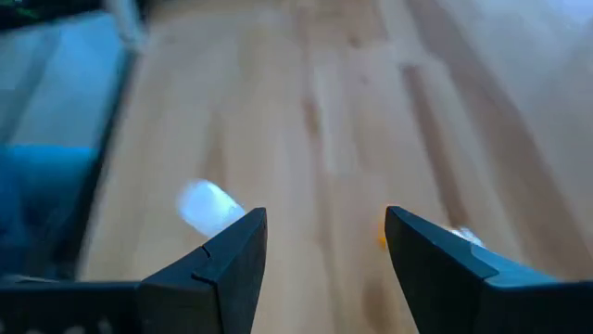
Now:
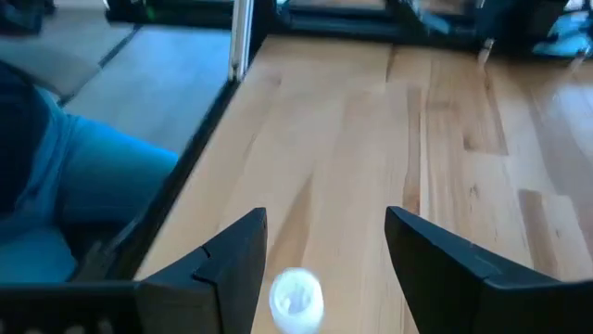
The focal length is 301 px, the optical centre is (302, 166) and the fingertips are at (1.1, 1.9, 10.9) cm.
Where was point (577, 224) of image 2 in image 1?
[450, 82]
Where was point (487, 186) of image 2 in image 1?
[374, 73]
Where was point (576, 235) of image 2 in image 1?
[450, 91]
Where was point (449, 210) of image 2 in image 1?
[344, 104]
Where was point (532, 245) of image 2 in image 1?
[417, 112]
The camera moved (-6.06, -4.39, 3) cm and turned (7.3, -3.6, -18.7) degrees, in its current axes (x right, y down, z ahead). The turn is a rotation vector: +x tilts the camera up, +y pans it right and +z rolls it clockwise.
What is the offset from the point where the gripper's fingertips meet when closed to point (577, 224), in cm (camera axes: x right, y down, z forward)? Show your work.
Same point in image 1: (450, 82)
Lens distortion: small
Without the rotation = (450, 82) rotated by (-7.3, 3.6, 18.7) degrees = (485, 175)
Parallax in x = 485 - 577 = -92 px
Pixels from centre = 485 - 302 = 183 px
Depth = (focal length * move right - pixels from centre * move ahead) / parallax = (301 * (-6.06) - 183 * 3) / (-92) = (-1824.06 - 549) / (-92) = -2373.06 / (-92) = 25.8 cm
Right of the camera: about 23.9 cm
Down from the camera: about 5.0 cm
Offset = (right, down, depth) - fingertips = (23.9, 5.0, 25.8) - (1.1, 1.9, 10.9) = (22.8, 3.1, 14.9) cm
Between the fingers? no
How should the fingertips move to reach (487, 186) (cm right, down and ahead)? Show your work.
Same point in image 1: (374, 73)
Lens distortion: small
Without the rotation = (374, 73) rotated by (-7.3, 3.6, 18.7) degrees = (412, 142)
Parallax in x = 412 - 487 = -75 px
Pixels from centre = 412 - 302 = 110 px
Depth = (focal length * move right - pixels from centre * move ahead) / parallax = (301 * (-6.06) - 110 * 3) / (-75) = (-1824.06 - 330) / (-75) = -2154.06 / (-75) = 28.7 cm
Right of the camera: about 17.9 cm
Down from the camera: about 1.9 cm
Offset = (right, down, depth) - fingertips = (17.9, 1.9, 28.7) - (1.1, 1.9, 10.9) = (16.8, 0.0, 17.8) cm
Between the fingers? no
